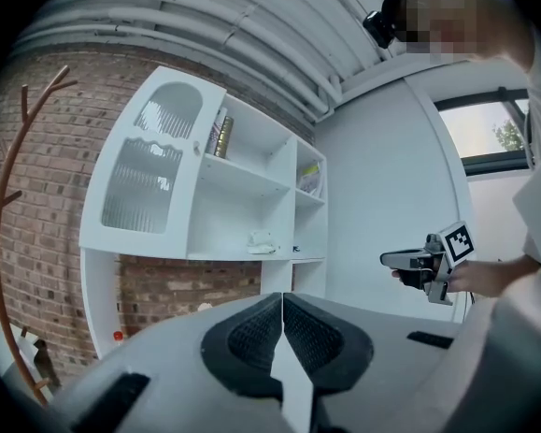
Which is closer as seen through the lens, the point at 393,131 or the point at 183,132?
the point at 183,132

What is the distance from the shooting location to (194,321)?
6.5 cm

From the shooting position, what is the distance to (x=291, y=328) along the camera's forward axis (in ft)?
0.291

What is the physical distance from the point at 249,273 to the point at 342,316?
80.4cm

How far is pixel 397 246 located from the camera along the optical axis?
26.57 inches

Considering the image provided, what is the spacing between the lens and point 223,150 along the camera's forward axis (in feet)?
1.649

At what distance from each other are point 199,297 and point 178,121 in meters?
0.757

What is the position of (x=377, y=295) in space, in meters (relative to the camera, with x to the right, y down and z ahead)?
(0.698, 0.510, 0.694)

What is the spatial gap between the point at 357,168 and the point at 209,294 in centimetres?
133.3

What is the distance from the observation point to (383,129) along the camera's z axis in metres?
0.840

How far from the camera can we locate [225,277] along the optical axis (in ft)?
2.344

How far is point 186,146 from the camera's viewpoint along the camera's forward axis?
374mm

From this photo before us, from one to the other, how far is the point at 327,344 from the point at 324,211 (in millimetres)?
804

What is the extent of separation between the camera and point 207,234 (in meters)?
0.624

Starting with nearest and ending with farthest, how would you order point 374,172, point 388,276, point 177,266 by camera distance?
point 177,266 < point 388,276 < point 374,172

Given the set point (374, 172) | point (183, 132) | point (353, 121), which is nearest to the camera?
point (183, 132)

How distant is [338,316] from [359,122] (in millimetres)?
1532

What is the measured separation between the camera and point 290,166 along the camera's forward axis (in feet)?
2.236

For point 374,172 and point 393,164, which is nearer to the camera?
point 393,164

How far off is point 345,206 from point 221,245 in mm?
934

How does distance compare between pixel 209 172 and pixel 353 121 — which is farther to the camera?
pixel 353 121

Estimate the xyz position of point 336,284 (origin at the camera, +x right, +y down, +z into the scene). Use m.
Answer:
(0.506, 0.524, 0.943)

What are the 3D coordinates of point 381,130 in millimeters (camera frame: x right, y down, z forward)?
(878, -713, 852)
